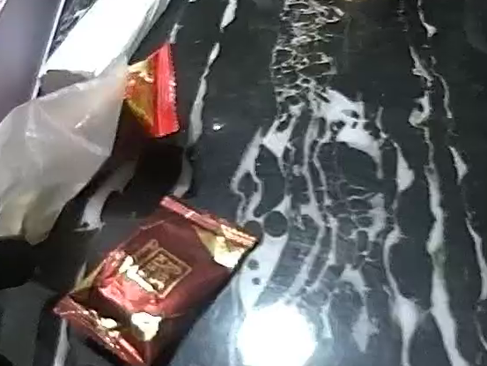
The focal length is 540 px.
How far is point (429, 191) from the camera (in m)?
0.20
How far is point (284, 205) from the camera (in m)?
0.21
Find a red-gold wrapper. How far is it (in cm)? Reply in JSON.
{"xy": [148, 291], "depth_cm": 17.5}
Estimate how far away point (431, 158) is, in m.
0.21
